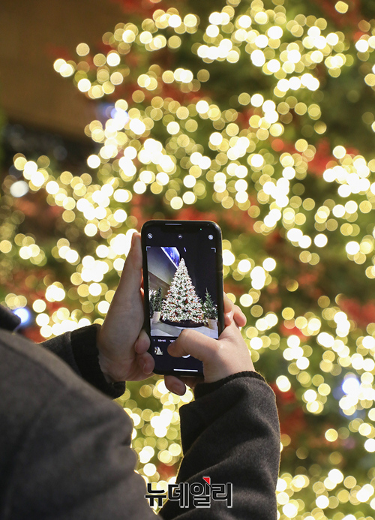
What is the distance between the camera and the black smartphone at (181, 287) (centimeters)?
61.8 cm.

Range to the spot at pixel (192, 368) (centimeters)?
62.2 cm.

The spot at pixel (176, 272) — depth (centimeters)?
61.9 cm.

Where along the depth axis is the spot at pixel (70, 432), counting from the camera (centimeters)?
38.8 cm.

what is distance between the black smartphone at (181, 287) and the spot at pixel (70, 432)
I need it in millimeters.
251 mm.

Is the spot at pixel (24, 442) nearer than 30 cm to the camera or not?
No.

